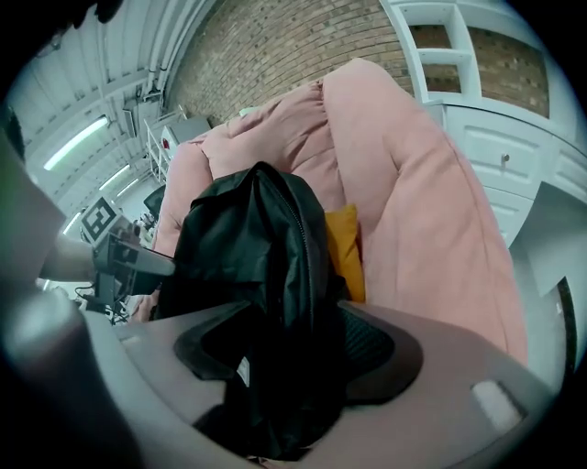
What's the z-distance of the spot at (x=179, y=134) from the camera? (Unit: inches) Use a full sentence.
Seen from the camera, the spot at (x=179, y=134) lies at a depth of 44.9 in.

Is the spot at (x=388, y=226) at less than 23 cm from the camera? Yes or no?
Yes

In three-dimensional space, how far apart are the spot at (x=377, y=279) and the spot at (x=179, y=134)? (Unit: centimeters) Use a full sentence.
distance from the spot at (x=377, y=279) to the spot at (x=179, y=134) is roughly 213.6 cm

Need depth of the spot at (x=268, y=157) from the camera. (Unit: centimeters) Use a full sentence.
The estimated depth of the spot at (x=268, y=157) from the camera is 29.4 cm.

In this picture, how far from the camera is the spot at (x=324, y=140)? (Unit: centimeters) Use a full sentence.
The camera is separated from the spot at (x=324, y=140) by 26.3 cm.

